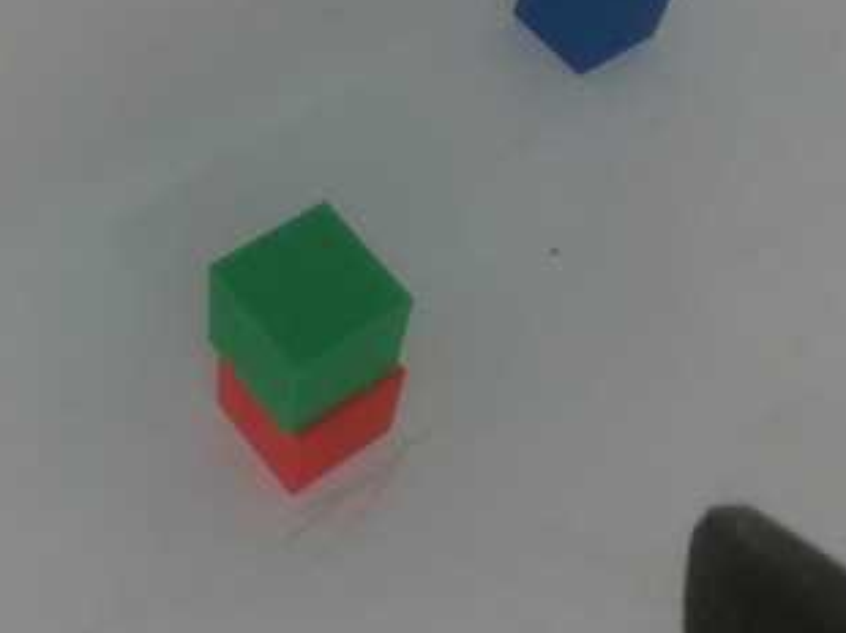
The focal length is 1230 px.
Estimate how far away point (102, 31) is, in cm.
65.0
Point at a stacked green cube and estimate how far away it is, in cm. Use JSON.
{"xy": [312, 304], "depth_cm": 40.6}
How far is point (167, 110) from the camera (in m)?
0.62
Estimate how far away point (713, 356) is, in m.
0.53
